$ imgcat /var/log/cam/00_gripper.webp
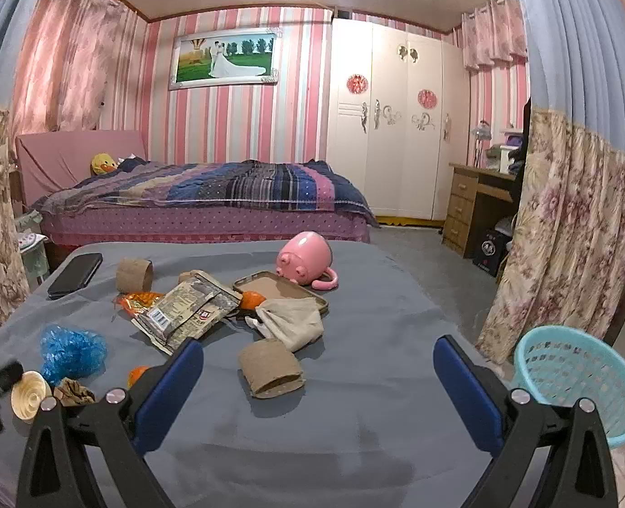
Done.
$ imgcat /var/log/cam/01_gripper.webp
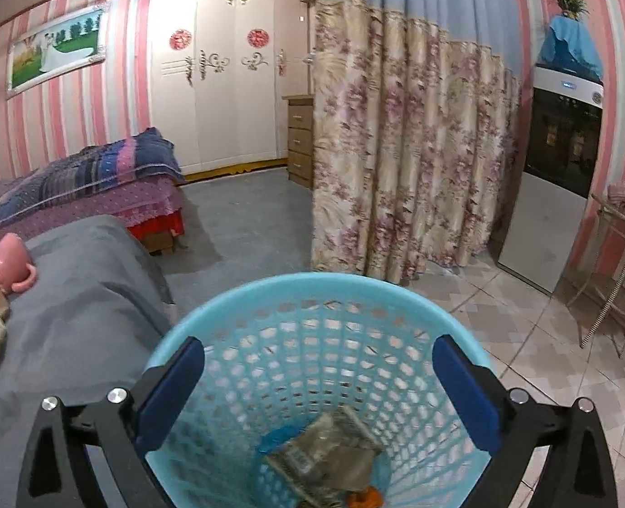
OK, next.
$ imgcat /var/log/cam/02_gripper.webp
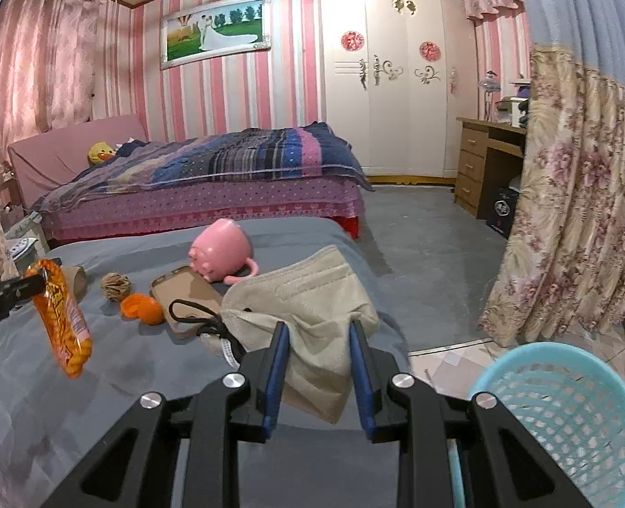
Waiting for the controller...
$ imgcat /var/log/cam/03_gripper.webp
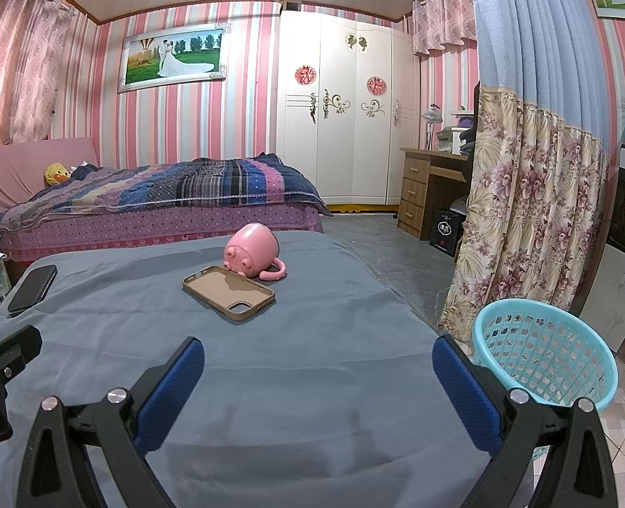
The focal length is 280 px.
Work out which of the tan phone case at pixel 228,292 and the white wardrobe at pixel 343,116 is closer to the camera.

The tan phone case

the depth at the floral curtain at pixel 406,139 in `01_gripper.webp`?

73.4 cm

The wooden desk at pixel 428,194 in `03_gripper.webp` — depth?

204.3 cm

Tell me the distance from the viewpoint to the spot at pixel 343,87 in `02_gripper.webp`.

217.8 cm

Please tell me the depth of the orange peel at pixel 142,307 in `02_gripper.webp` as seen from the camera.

29.0 cm

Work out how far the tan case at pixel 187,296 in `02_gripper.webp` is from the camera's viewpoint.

34.6 cm

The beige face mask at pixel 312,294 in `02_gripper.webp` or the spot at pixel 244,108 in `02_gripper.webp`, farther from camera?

The spot at pixel 244,108 in `02_gripper.webp`

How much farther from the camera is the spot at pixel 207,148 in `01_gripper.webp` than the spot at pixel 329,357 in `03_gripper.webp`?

206.8 cm

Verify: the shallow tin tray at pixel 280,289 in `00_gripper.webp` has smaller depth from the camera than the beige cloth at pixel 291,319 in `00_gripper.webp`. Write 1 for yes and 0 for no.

0

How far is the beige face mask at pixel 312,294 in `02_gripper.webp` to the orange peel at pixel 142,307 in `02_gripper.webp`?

25.7 cm

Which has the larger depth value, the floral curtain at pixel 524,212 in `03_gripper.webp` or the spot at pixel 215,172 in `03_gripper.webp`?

The spot at pixel 215,172 in `03_gripper.webp`

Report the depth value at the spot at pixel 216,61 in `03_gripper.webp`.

248.2 cm

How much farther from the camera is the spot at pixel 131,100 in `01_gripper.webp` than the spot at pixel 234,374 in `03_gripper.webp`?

191.2 cm

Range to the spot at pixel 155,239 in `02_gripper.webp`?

48.1 cm

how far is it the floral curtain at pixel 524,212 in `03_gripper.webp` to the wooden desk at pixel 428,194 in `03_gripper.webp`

133.1 cm

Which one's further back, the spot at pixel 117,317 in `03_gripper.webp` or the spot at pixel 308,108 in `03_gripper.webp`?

The spot at pixel 308,108 in `03_gripper.webp`

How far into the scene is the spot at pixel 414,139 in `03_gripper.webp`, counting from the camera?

277.8 cm

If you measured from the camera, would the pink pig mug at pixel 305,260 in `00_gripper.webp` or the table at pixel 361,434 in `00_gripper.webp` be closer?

The table

